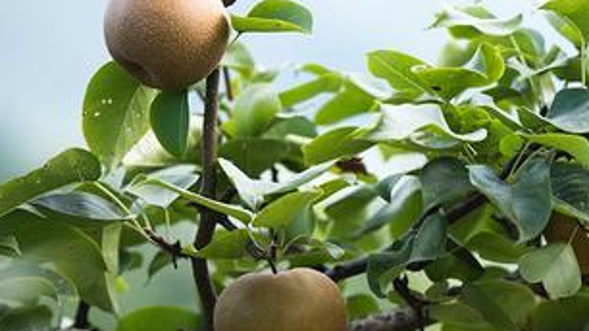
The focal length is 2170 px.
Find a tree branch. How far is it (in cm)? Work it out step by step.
Pixel: (208, 193)
Endpoints: (206, 330), (216, 68)
Size in the image = √((216 − 206)² + (330 − 68)²) = 262 px
Actual size ≈ 16.3 cm
Distance from the camera = focal length × actual size / size in the image = 2170 × 16.3 / 262 = 135.0 cm
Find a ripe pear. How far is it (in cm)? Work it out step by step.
Pixel: (280, 320)
Endpoints: (216, 330), (345, 312)
Size in the image = √((345 − 216)² + (330 − 312)²) = 130 px
Actual size ≈ 7.9 cm
Distance from the camera = focal length × actual size / size in the image = 2170 × 7.9 / 130 = 131.9 cm
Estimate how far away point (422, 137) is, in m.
1.318
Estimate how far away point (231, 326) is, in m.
1.330
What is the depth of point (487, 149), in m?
1.344
